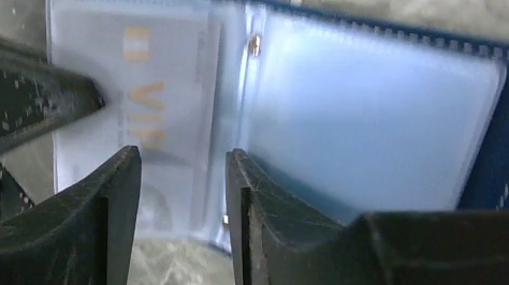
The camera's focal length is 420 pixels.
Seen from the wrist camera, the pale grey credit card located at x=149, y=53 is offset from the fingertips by 14 millimetres left.
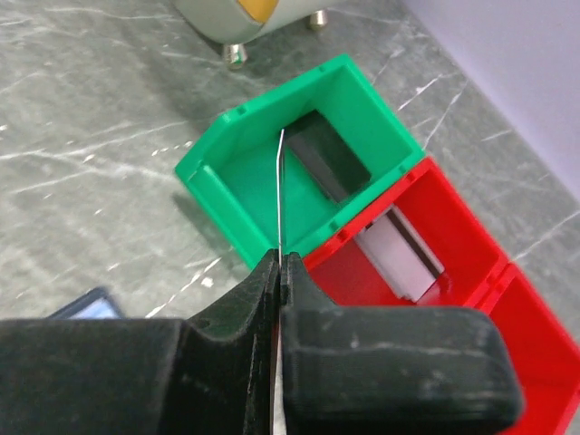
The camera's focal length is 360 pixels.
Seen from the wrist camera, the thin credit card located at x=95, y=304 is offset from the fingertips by 146 millimetres left.
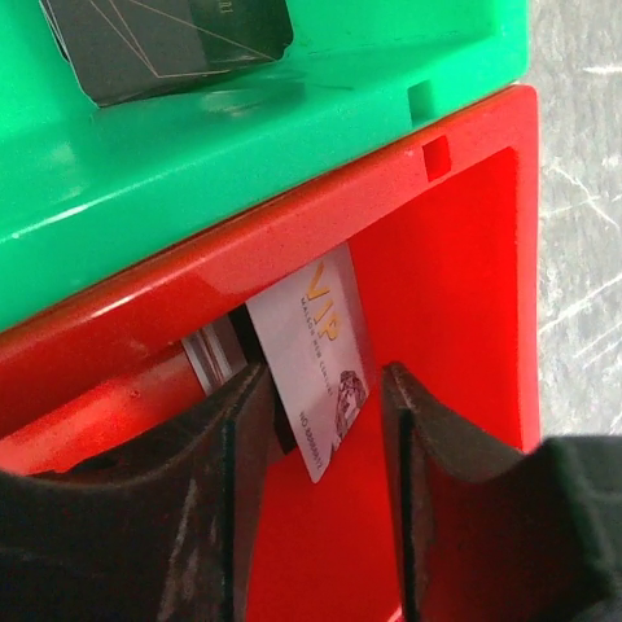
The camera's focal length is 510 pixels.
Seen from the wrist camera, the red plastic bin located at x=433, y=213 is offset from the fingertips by 26 millimetres right.
